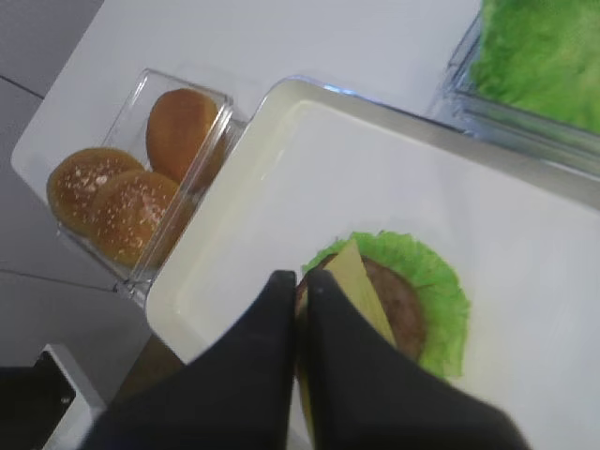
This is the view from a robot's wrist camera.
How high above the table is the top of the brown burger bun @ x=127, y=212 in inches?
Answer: It reaches 3 inches.
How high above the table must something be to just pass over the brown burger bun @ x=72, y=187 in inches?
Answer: It reaches 3 inches.
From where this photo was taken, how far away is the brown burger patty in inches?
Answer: Estimated at 11 inches.
